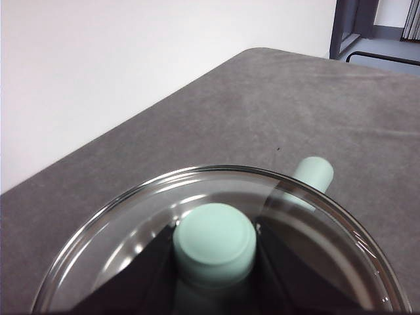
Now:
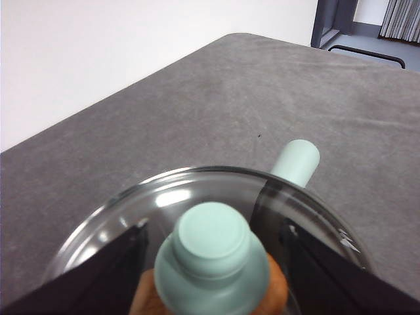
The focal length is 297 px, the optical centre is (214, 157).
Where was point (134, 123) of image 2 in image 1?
[160, 140]
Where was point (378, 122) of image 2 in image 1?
[398, 132]
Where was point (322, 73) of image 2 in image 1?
[340, 85]
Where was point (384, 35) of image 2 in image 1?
[407, 37]
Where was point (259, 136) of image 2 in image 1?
[278, 149]
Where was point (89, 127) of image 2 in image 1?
[119, 145]
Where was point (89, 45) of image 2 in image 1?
[118, 69]
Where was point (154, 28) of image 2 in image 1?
[176, 49]
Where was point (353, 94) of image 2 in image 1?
[371, 104]
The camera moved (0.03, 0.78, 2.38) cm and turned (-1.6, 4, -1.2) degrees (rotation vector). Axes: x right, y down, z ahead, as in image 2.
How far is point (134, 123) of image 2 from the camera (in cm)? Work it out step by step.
Match in image 1: (160, 140)
Lens distortion: small
Without the rotation = (160, 140) rotated by (1.6, -4, 1.2) degrees = (139, 130)
Shift in y = 130 - 123 = 7 px, too small to triangulate
Depth by eye: about 48.7 cm
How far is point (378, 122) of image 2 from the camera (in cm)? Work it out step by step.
Match in image 1: (398, 132)
Lens distortion: small
Without the rotation = (398, 132) rotated by (1.6, -4, 1.2) degrees = (371, 128)
Shift in x = 371 - 378 = -7 px, too small to triangulate
Depth by eye: about 48.3 cm
